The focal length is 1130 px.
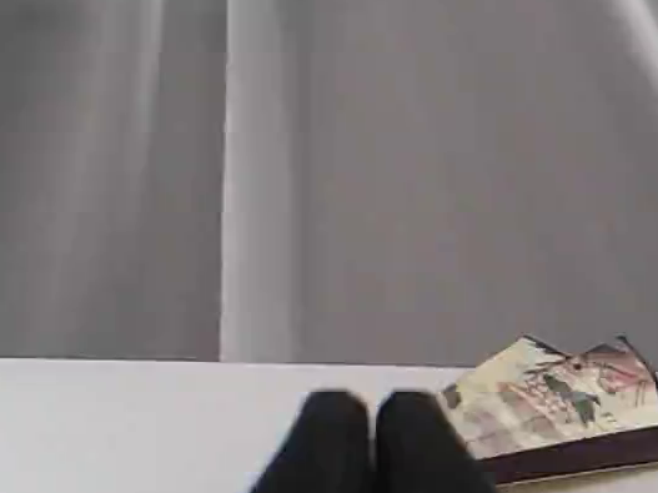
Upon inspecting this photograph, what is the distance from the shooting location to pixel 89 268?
145.0 centimetres

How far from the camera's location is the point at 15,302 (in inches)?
58.09

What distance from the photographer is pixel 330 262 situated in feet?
4.752

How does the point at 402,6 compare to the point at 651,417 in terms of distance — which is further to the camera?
the point at 402,6

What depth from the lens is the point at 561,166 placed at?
1416 millimetres

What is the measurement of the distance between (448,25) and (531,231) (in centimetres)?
28.6

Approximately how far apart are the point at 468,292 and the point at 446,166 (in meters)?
0.171

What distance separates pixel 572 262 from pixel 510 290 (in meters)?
0.088

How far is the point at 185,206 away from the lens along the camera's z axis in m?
1.417

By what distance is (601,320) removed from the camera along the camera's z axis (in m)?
1.472

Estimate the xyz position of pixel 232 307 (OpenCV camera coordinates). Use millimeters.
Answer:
(-123, 78, 1457)

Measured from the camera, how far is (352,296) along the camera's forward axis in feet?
4.799

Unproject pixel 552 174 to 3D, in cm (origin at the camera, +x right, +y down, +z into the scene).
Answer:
(28.4, -9.2, 141.9)

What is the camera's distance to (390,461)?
9.8 centimetres

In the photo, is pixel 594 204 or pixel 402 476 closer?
pixel 402 476

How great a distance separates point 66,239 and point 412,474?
1389mm

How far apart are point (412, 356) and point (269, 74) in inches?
16.41

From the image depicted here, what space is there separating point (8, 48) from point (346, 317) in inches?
21.19

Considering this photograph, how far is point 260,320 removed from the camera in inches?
57.64

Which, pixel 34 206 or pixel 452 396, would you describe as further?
pixel 34 206

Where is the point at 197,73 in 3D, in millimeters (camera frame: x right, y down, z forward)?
(-160, -212, 1371)

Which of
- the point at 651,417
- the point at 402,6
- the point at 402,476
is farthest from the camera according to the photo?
the point at 402,6

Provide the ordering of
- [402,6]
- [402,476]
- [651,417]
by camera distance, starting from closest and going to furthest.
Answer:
1. [402,476]
2. [651,417]
3. [402,6]
